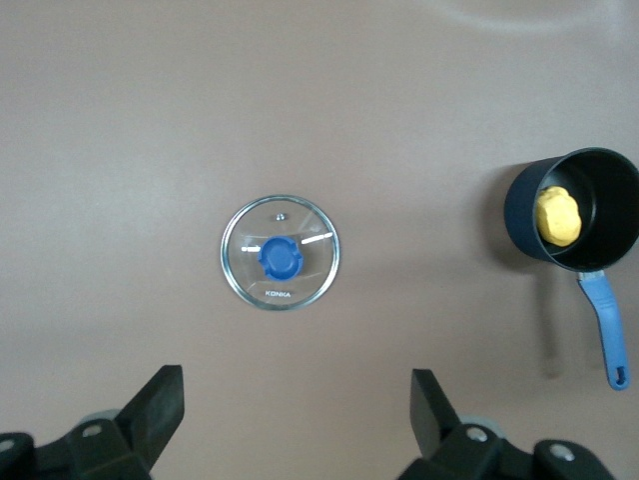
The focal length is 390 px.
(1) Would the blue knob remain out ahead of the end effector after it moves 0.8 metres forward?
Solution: No
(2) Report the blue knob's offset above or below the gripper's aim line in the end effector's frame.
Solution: 0.012 metres up
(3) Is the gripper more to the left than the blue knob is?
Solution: No
